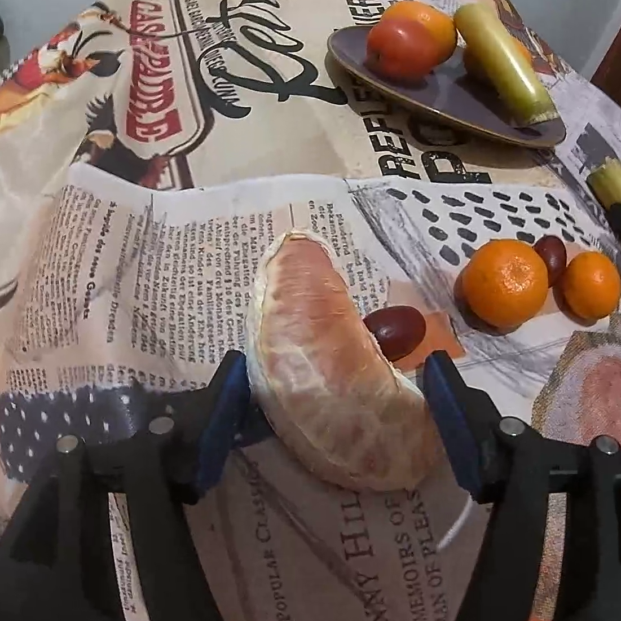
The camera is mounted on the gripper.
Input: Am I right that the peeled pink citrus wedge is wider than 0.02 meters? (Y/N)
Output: Y
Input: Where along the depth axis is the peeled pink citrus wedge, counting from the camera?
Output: about 0.104 meters
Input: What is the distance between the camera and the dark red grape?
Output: about 0.118 meters
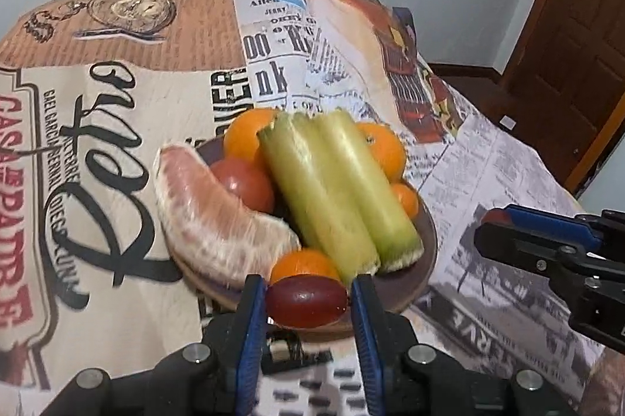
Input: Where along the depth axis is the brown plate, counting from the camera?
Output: about 0.217 meters
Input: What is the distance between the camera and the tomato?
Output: about 0.211 meters
